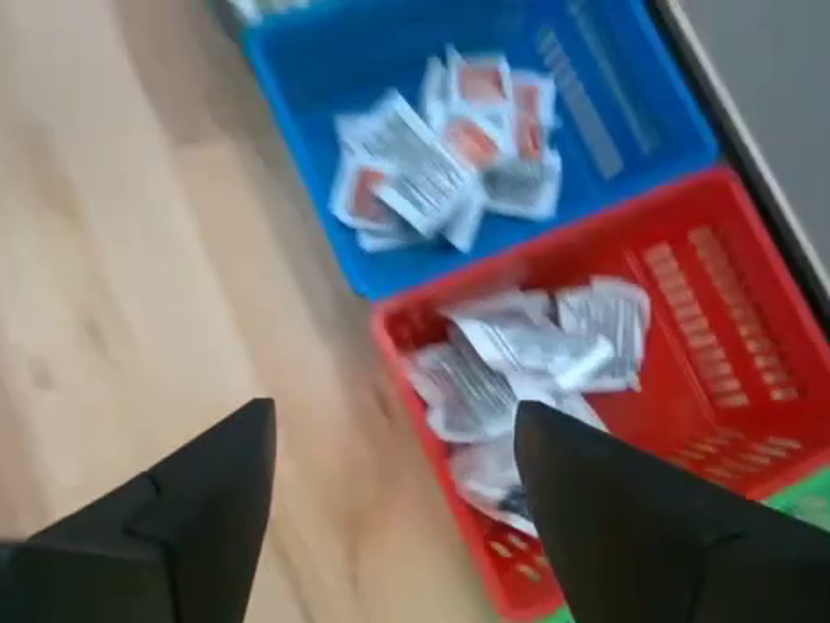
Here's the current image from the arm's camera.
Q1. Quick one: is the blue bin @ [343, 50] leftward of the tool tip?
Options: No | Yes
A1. Yes

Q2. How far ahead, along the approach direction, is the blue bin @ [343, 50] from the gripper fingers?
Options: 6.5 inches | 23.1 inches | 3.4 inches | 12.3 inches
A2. 6.5 inches

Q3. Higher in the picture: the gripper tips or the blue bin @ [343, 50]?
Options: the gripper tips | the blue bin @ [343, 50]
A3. the blue bin @ [343, 50]

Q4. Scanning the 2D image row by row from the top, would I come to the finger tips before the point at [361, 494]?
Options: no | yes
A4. yes

